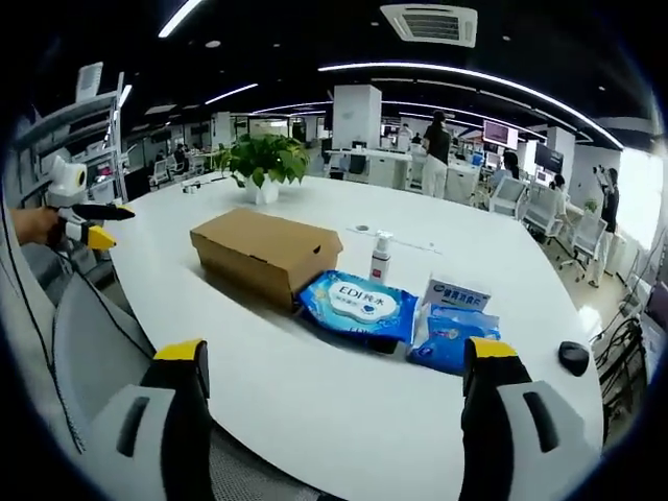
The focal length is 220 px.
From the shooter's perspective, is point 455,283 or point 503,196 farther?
point 503,196

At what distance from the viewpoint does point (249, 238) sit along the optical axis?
38.5 cm

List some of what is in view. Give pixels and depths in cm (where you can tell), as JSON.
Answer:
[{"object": "small white bottle", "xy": [381, 256], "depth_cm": 35.5}, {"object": "small white box", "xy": [456, 292], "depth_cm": 32.3}, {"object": "black mouse", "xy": [573, 357]}]

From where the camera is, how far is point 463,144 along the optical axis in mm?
5061

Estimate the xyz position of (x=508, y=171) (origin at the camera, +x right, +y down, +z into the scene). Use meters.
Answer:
(1.886, -0.814, 1.730)

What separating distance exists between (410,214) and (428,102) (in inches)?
241.63

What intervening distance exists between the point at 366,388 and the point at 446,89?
607.7 centimetres

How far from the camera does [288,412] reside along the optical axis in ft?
0.660

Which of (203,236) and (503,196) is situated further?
(503,196)

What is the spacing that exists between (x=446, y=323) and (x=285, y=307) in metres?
0.252

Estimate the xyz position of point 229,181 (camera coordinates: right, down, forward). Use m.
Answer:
(-0.695, -0.430, 1.280)

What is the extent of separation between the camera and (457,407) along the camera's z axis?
19.3 centimetres

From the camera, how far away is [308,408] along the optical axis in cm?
20.9

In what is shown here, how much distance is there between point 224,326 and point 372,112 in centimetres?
586.8

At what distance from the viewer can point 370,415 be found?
0.201m

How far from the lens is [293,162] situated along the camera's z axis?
0.776 meters

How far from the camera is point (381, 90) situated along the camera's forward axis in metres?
5.003

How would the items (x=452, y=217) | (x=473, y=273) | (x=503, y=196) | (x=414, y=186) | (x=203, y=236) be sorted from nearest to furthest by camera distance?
(x=203, y=236) < (x=473, y=273) < (x=452, y=217) < (x=503, y=196) < (x=414, y=186)
